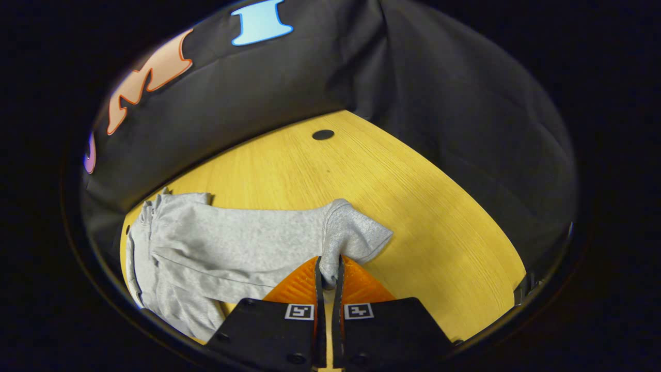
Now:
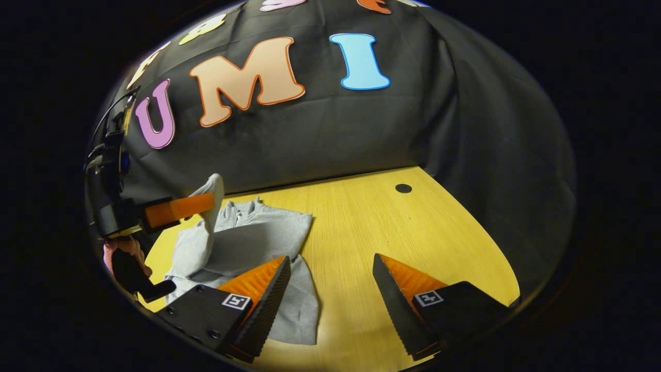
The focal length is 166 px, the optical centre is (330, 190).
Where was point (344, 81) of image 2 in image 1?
[236, 40]
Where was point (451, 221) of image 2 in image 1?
[392, 169]
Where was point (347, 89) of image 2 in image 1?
[239, 46]
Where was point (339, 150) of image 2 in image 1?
[236, 110]
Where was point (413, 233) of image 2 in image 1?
[331, 194]
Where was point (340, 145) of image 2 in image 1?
[236, 104]
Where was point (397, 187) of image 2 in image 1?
[315, 135]
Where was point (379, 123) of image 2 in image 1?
[280, 68]
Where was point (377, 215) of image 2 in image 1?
[281, 177]
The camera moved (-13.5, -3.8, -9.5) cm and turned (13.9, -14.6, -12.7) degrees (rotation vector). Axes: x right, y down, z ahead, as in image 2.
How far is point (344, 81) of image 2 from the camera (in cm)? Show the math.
Same point in image 1: (236, 40)
Lens distortion: too large to triangulate
Depth by eye ≈ 43.8 cm
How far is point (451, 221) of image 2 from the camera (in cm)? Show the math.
Same point in image 1: (392, 169)
Lens distortion: too large to triangulate
Depth by eye ≈ 33.7 cm
